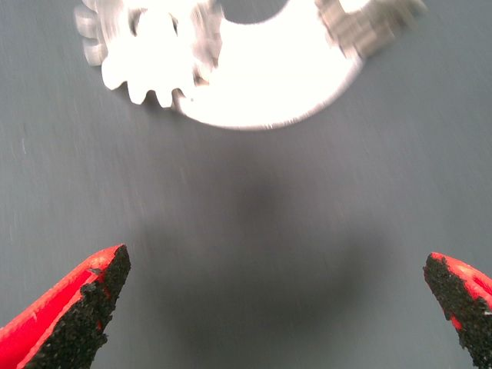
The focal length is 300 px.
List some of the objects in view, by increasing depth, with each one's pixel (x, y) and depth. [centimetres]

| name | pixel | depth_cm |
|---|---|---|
| shiny metal gear | [163, 48] | 12.8 |
| curved silver metal part | [283, 69] | 14.6 |

